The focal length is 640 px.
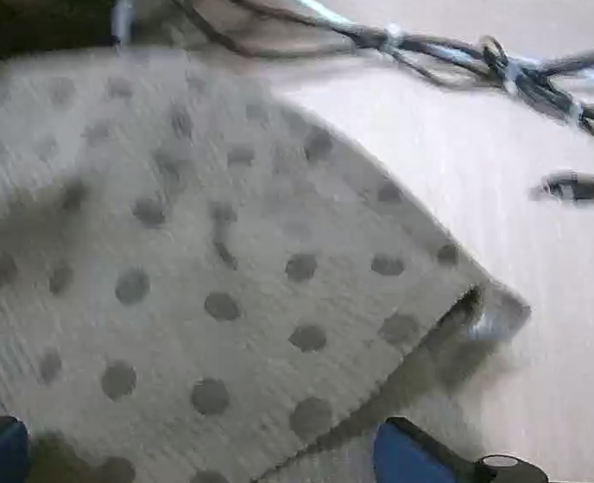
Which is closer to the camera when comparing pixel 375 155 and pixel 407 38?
pixel 375 155

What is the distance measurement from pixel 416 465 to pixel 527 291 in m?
0.166

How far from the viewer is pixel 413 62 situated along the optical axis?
0.402 meters

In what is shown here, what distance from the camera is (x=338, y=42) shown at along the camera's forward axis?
0.401 metres

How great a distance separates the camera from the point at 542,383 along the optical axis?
222mm

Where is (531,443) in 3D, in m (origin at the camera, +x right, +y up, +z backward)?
(0.081, -0.066, -0.202)

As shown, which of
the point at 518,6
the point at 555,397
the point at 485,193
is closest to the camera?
the point at 555,397

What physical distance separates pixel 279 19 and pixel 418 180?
159 mm

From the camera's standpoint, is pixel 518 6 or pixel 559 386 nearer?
pixel 559 386

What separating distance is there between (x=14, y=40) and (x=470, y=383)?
0.361m

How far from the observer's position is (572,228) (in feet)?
0.964

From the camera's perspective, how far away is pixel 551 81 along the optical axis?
0.373 metres

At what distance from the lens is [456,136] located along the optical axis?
35.2 cm

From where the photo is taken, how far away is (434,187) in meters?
0.313

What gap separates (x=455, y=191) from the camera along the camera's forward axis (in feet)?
1.021

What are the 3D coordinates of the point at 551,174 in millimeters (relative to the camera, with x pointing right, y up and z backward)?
(137, 37, -328)

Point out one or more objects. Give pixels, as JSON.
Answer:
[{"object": "cables", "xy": [451, 54]}, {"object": "dotted garment", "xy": [192, 287]}]

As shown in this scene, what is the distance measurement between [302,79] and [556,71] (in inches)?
6.40
